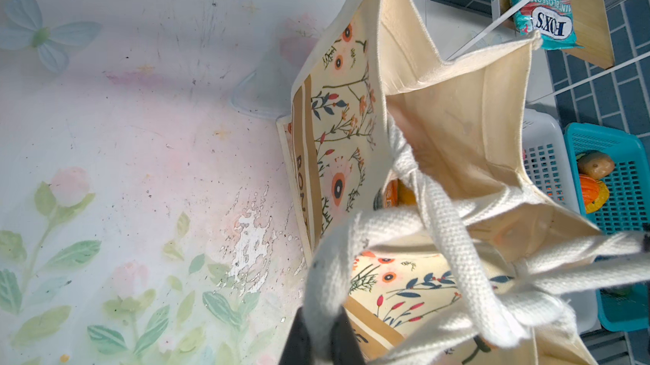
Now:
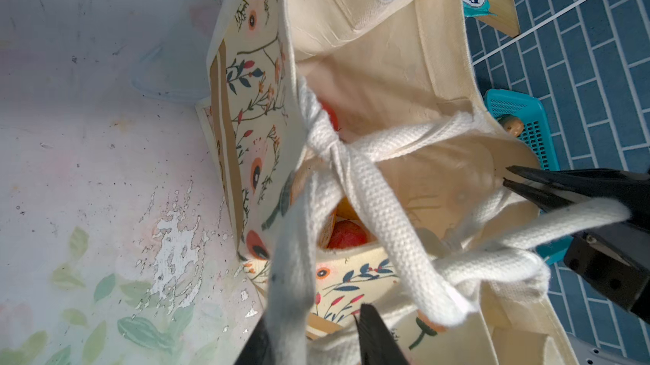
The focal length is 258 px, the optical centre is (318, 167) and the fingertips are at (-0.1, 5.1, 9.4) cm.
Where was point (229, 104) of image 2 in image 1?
[313, 127]
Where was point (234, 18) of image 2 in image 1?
[322, 59]
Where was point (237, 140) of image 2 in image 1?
[319, 156]
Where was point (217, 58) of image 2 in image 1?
[302, 88]
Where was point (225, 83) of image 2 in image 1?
[310, 109]
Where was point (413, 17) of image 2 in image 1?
[480, 82]
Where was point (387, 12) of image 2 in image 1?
[450, 72]
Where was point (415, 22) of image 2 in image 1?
[481, 86]
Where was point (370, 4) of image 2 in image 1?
[432, 62]
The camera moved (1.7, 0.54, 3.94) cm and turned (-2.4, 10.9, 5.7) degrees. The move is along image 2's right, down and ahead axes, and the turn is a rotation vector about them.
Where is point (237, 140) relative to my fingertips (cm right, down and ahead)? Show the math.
Same point in image 1: (319, 156)
Lens distortion: small
With the camera's turn undone = (319, 156) rotated by (2.4, -10.9, -5.7) degrees = (268, 147)
Shift in x = 268 − 237 = 31 px
Pixels from centre = 268 − 318 = -50 px
Depth = (focal length × move right − pixels from centre × move ahead) ÷ shift = (258 × 1.7 − (-50) × 3.94) ÷ 31 = (438.6 − (-197)) ÷ 31 = 635.6 ÷ 31 = 20.5 cm
Right of the camera ≈ -6.5 cm
Down from the camera ≈ -2.0 cm
Offset = (right, down, depth) − fingertips = (-6.5, -2.0, 20.5) − (-0.1, 5.1, 9.4) = (-6.4, -7.1, 11.1) cm
Between the fingers? no
